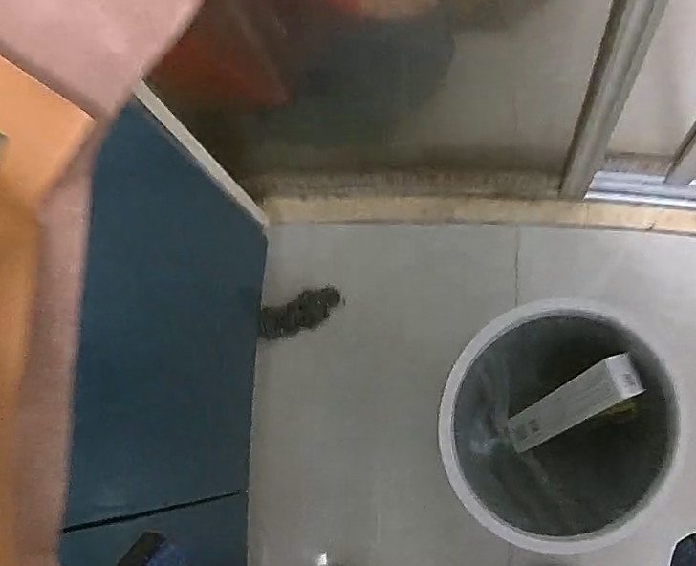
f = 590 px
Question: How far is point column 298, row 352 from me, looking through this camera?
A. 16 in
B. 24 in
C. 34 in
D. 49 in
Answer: C

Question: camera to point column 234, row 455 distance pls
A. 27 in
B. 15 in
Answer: A

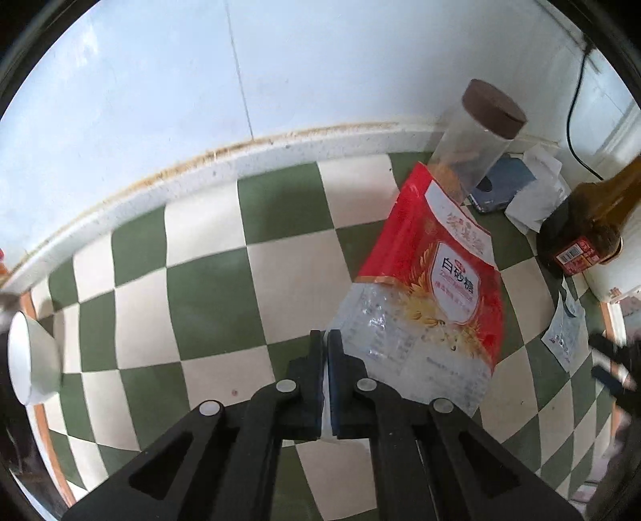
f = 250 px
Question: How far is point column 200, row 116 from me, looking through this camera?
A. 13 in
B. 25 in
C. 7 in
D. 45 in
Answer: C

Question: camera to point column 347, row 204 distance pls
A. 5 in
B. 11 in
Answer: B

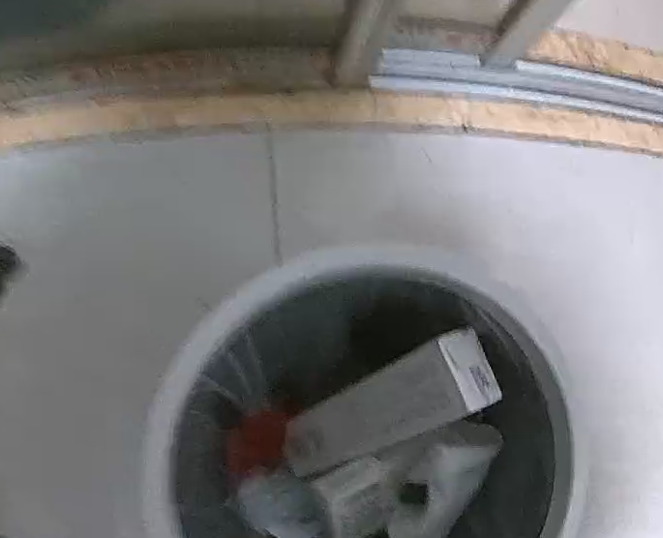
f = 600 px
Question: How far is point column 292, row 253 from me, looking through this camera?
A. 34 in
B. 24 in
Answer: B

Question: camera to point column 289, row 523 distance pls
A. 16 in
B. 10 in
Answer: A

